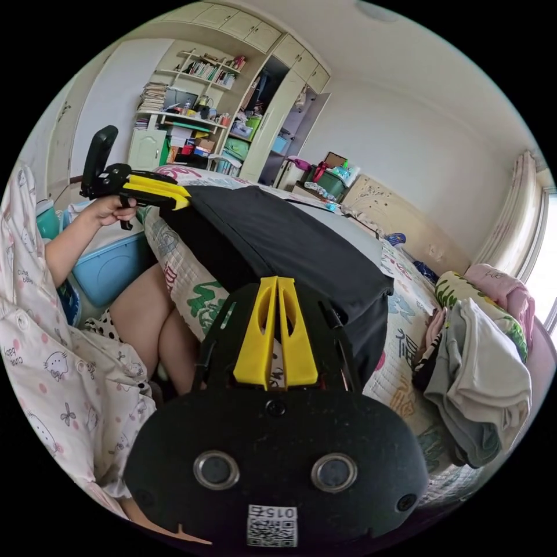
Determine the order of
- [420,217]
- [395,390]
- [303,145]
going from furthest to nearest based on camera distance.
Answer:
1. [303,145]
2. [420,217]
3. [395,390]

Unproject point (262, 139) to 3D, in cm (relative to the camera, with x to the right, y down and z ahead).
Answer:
(-33.9, -288.8, 252.2)

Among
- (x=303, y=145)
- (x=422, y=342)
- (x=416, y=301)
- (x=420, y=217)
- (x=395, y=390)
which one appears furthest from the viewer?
(x=303, y=145)

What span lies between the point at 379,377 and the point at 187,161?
3.694m

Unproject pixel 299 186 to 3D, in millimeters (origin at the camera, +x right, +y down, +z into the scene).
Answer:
(339, -1676, 2528)

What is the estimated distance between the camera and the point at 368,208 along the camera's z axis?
2542 millimetres

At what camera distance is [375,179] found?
2.370 m

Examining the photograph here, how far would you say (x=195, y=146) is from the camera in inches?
80.05

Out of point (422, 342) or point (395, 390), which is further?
point (422, 342)

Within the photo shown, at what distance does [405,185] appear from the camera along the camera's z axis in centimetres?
207.2

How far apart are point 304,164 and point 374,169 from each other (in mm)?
1349

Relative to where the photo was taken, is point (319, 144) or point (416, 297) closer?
point (416, 297)

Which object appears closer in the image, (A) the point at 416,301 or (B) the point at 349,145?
(A) the point at 416,301

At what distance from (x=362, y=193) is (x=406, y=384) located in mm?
3237

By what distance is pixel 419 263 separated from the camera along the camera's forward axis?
2.004 meters

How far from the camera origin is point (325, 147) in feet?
8.694

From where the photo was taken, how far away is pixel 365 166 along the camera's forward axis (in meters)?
2.388

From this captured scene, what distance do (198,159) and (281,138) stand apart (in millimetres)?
1940

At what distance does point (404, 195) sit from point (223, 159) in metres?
3.088

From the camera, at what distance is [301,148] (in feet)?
9.382

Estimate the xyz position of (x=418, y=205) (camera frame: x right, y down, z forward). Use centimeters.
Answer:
(241.8, -137.0, 203.9)

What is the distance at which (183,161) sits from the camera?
7.290 ft

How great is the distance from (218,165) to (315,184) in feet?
5.913
